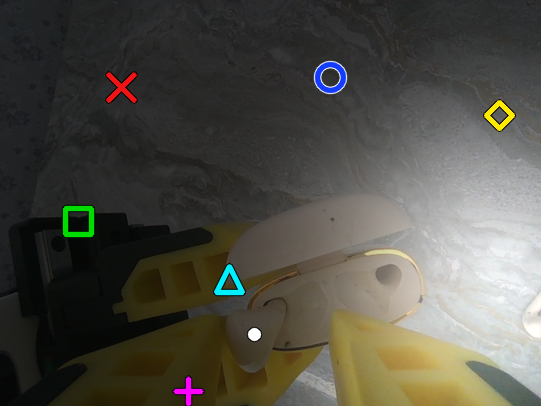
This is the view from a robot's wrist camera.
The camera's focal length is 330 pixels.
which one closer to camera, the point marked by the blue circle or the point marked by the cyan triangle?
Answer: Of the point marked by the blue circle and the point marked by the cyan triangle, the shallower in depth is the point marked by the cyan triangle.
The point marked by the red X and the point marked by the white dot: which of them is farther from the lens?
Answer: Of the two, the point marked by the red X and the point marked by the white dot, the farther is the point marked by the red X.
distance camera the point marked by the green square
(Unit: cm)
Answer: From the lens, the point marked by the green square is about 13.7 centimeters away.
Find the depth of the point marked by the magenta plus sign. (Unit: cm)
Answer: The point marked by the magenta plus sign is at a depth of 6.3 centimeters.
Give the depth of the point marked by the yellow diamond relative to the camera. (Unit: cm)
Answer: In camera coordinates, the point marked by the yellow diamond has a depth of 25.0 centimeters.
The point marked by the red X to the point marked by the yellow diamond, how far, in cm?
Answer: The distance separating the point marked by the red X and the point marked by the yellow diamond is roughly 46.2 centimeters.
